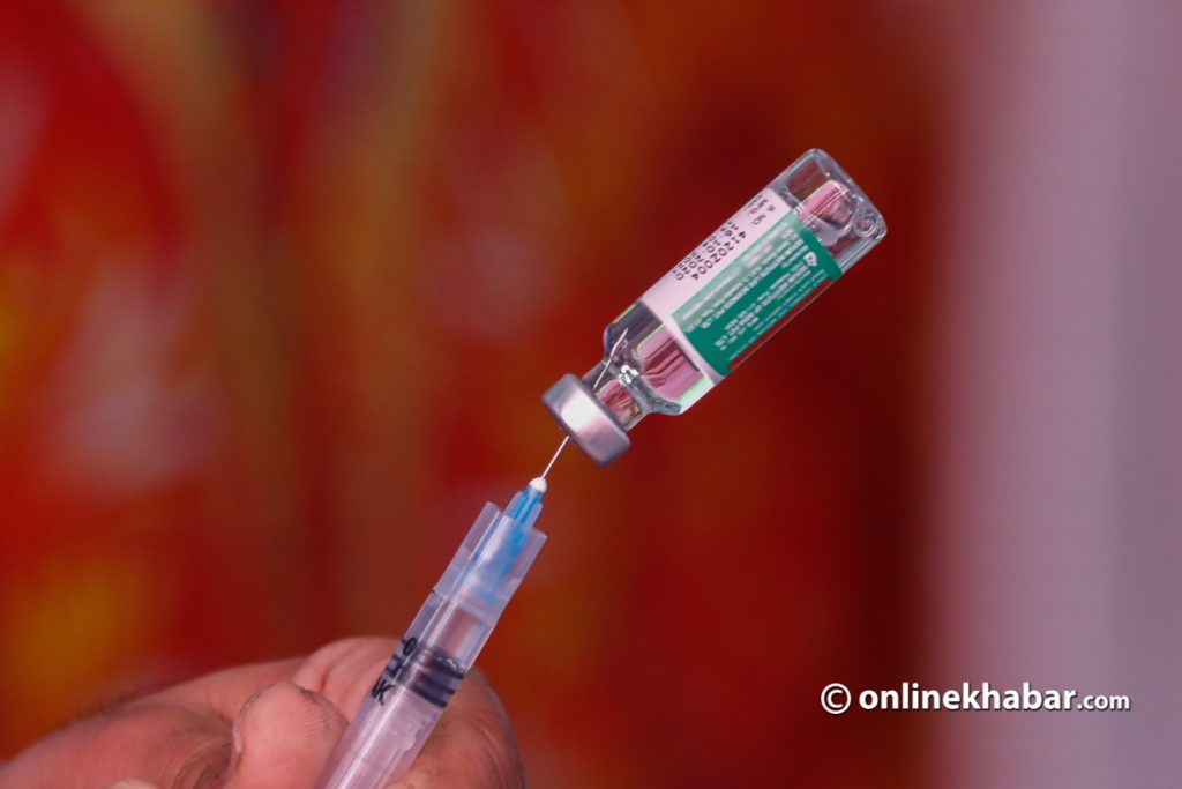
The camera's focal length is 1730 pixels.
Input: In this picture, how far from the camera is the glass vaccine vial located at x=720, y=303? I need it in centimetres. Digits only.
Output: 22.5
Input: What depth would a depth sensor at the camera report for the aluminium cap on vial located at x=586, y=421? I need it in centimetres. Digits only.
Output: 22.1
Input: Is the vial label more than 40 centimeters from where the picture was taken? Answer yes or no.
Output: no
Input: please estimate depth for the syringe needle located at x=595, y=385
I need it in centimetres. Digits only.
Output: 24.3
Input: How far away does point x=951, y=326 sit from the point where this was shot? I need it in centimetres. Digits only.
Output: 32.2
Input: Estimate the camera's range to point x=477, y=370. I need it in centimetres. Digits only.
Output: 33.6
Input: How far from the camera would you say point x=210, y=482 is? I need it in centimetres. Digits only.
Output: 34.2
Input: Work out how far the aluminium cap on vial located at x=586, y=421 is from point x=90, y=656. I need it in centimetres. Digits only.
Output: 16.0
